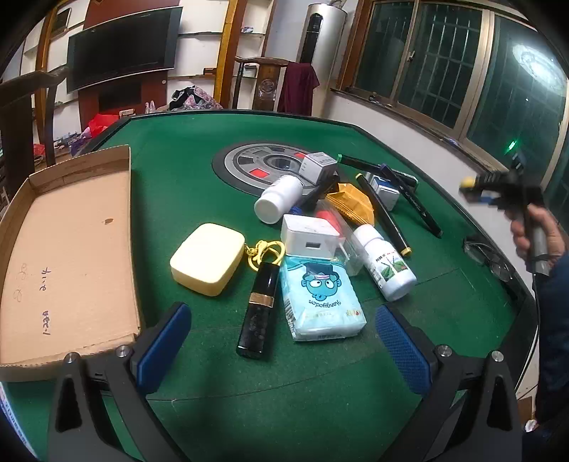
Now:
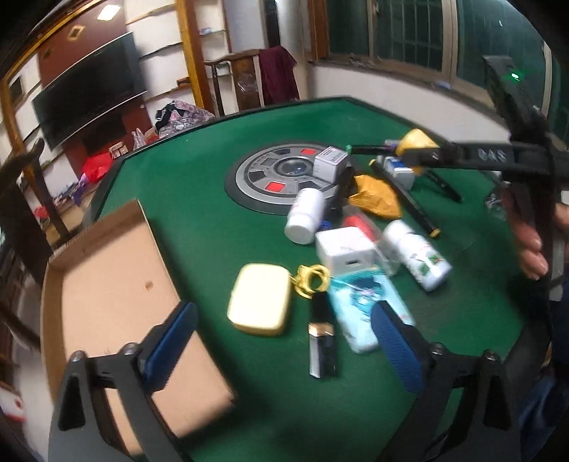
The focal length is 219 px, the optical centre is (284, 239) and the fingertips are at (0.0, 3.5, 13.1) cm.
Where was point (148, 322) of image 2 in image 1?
[94, 251]
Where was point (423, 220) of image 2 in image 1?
[396, 236]
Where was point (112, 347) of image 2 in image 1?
[53, 265]
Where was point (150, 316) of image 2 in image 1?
[99, 246]
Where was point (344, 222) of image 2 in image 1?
[315, 214]
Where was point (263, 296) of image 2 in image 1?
[212, 252]
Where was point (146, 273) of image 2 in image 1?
[110, 211]
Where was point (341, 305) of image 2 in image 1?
[290, 284]
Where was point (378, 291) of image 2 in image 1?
[335, 280]
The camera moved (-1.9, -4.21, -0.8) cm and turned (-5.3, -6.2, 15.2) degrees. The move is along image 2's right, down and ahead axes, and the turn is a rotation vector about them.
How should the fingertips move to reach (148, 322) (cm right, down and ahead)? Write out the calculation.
Same point in image 1: (94, 251)
Lens distortion: noticeable, but triangulation still works here
With the camera's turn undone = (94, 251) rotated by (5.3, 6.2, -15.2) degrees = (140, 273)
Disparity in y = 273 - 322 = -49 px
Pixels from centre = 273 - 239 = 34 px
Depth = (focal length · move down - pixels from centre · move ahead) / disparity = (219 · (-4.21) - 34 · (-0.8)) / (-49) = (-921.99 - (-27.2)) / (-49) = -894.79 / (-49) = 18.3 cm
Right of the camera ≈ -14.0 cm
Down from the camera ≈ 8.6 cm
From the fingertips = (right, down, depth) - fingertips = (-14.0, 8.6, 18.3) - (0.0, 3.5, 13.1) = (-14.0, 5.1, 5.2) cm
Between the fingers? no
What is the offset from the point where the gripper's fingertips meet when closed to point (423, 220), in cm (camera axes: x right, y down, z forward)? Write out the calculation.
Same point in image 1: (396, 236)
Lens distortion: noticeable, but triangulation still works here
With the camera's turn undone = (396, 236) rotated by (5.3, 6.2, -15.2) degrees = (421, 180)
Disparity in y = 180 - 220 = -40 px
Pixels from centre = 180 - 239 = -59 px
Depth = (focal length · move down - pixels from centre · move ahead) / disparity = (219 · (-4.21) - (-59) · (-0.8)) / (-40) = (-921.99 - 47.2) / (-40) = -969.19 / (-40) = 24.2 cm
Right of the camera ≈ 18.0 cm
Down from the camera ≈ -2.4 cm
From the fingertips = (right, down, depth) - fingertips = (18.0, -2.4, 24.2) - (0.0, 3.5, 13.1) = (18.0, -5.9, 11.1) cm
Between the fingers? no
